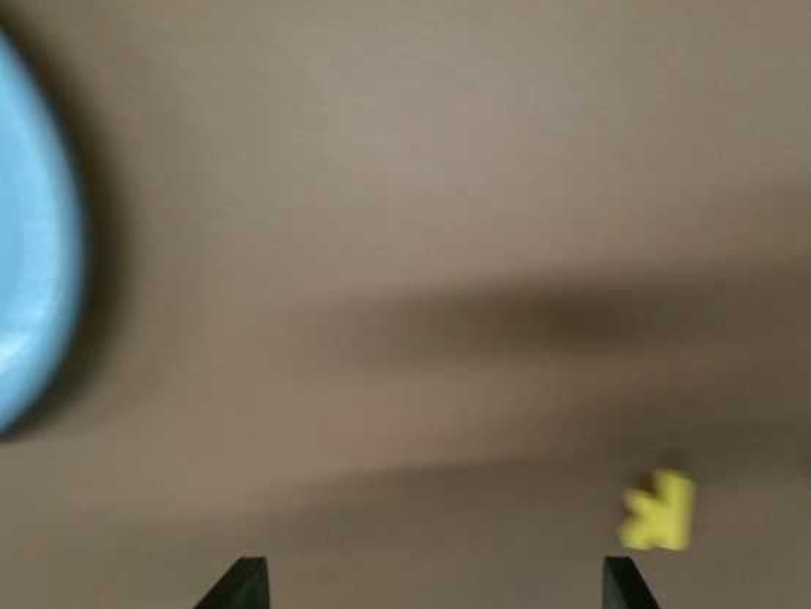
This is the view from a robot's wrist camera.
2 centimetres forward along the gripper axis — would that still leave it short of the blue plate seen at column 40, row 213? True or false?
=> True.
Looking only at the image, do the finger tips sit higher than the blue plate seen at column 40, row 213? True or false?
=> False.
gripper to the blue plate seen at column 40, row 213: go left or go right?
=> Left.
